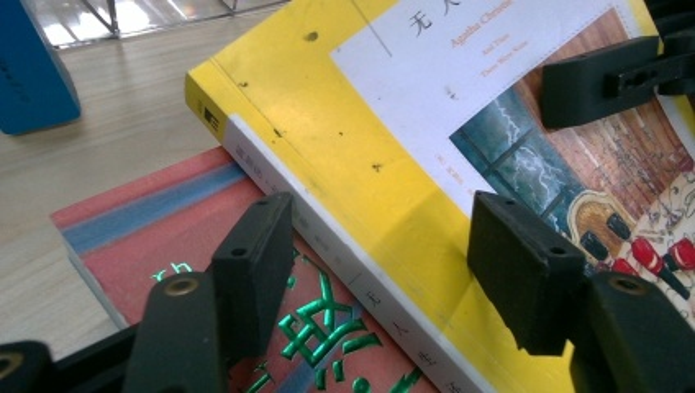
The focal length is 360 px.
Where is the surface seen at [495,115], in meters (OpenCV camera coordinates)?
(0.056, -0.031, 0.135)

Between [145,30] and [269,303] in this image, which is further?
[145,30]

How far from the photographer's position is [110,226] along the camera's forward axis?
90 millimetres

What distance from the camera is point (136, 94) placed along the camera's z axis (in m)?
0.19

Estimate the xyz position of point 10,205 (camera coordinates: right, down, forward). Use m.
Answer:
(-0.132, 0.003, 0.139)

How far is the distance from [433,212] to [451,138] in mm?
30

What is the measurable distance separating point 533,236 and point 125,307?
0.278 ft

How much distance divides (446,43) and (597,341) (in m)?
0.11

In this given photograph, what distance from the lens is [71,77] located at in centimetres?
17.8

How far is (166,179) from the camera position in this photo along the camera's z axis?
10.3cm

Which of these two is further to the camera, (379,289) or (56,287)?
(56,287)

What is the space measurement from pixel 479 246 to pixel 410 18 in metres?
0.09

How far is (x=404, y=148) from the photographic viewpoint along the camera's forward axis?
0.12m

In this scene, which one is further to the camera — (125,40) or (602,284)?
(125,40)

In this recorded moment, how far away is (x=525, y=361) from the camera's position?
95 mm

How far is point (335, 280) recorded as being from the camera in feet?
0.36

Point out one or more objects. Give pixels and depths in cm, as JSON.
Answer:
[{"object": "red book", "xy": [164, 221], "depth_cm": 9.5}]

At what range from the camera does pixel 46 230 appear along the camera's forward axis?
139mm
